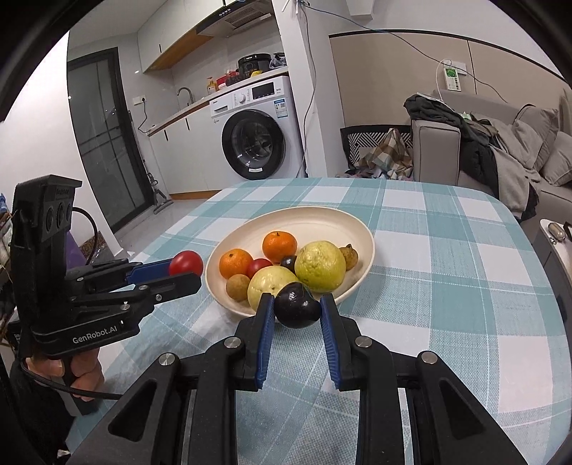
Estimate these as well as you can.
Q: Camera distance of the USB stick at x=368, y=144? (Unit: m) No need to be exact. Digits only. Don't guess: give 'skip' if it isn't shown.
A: skip
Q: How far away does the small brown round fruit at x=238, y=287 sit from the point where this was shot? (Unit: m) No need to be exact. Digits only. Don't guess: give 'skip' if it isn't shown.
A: 0.22
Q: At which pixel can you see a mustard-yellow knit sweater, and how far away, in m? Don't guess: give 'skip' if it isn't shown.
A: skip
